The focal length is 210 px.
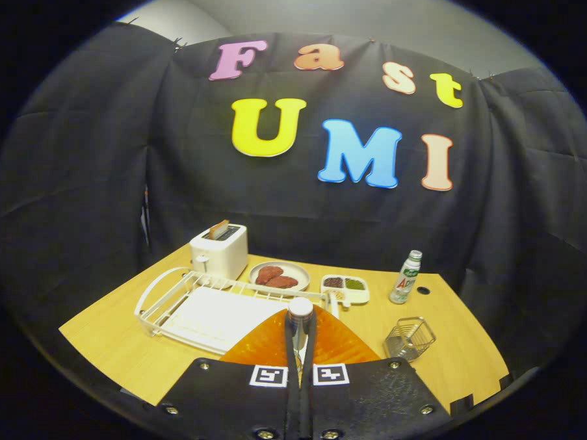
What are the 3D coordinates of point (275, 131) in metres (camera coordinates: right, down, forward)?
(-0.083, -0.443, 0.857)

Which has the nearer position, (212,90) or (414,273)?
(414,273)

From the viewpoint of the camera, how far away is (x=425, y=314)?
1.690ft

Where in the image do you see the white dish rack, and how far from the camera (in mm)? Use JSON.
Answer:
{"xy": [168, 296], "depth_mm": 420}

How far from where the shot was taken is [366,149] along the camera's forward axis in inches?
33.48

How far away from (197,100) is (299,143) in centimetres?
58.9

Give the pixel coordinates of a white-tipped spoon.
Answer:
[301,314]

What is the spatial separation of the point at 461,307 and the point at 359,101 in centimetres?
106.5

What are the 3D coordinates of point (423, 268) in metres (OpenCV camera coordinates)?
(0.686, 0.290, 0.952)

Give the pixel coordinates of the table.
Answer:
[129,347]

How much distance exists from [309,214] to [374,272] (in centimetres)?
40.2

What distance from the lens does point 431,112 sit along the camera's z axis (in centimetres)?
76.4

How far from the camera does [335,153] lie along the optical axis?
2.837 feet

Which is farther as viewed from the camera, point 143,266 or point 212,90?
point 143,266

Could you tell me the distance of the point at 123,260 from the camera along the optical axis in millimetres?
775

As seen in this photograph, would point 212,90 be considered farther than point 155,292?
Yes

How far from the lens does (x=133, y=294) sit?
0.48m

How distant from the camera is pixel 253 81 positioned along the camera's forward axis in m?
0.80

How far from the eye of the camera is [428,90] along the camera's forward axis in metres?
0.73

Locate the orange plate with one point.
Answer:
(265,344)

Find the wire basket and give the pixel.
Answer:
(409, 338)

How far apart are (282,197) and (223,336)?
0.68 m
